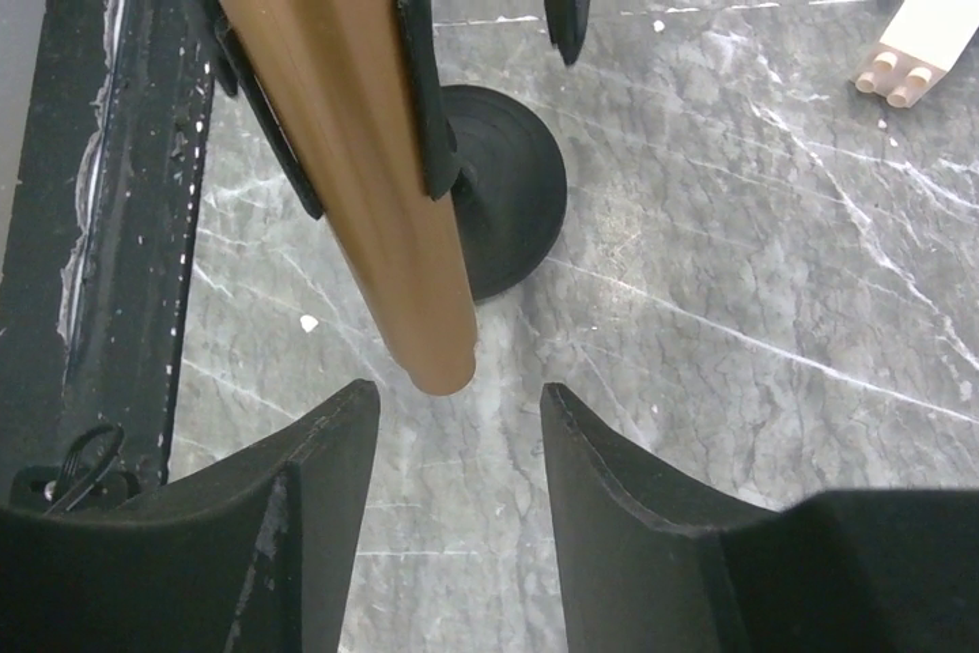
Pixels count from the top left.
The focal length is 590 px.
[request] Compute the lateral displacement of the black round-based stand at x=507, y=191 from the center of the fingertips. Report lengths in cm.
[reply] Right: 2.0 centimetres
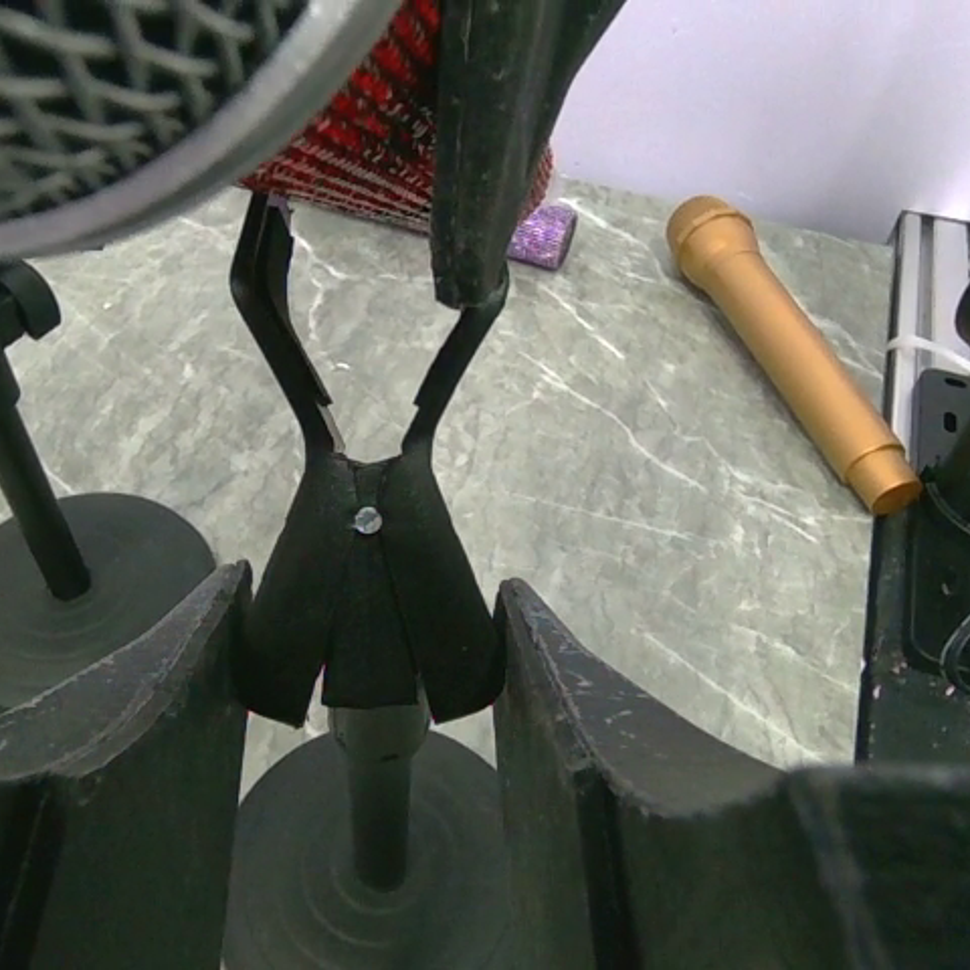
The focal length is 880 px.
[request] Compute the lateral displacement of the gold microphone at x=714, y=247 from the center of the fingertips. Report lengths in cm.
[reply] Right: 17.4 centimetres
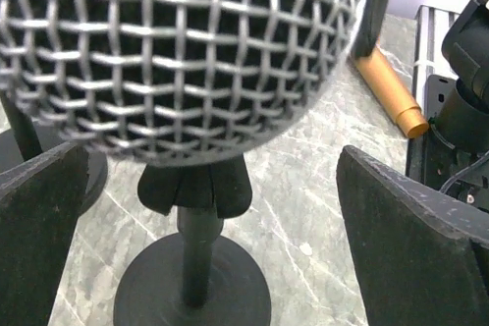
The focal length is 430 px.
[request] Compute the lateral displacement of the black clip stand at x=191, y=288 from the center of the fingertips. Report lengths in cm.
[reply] Left: 1.8 centimetres
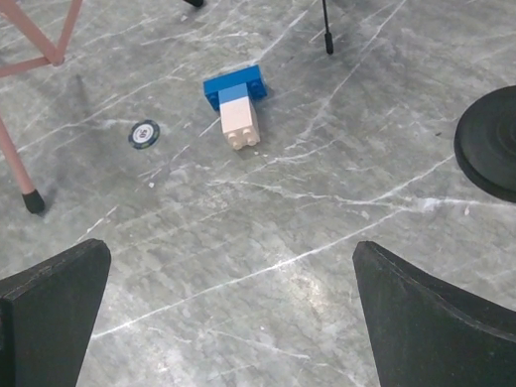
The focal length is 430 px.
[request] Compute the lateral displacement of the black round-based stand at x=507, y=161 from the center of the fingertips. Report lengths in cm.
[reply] Right: 22.6 centimetres
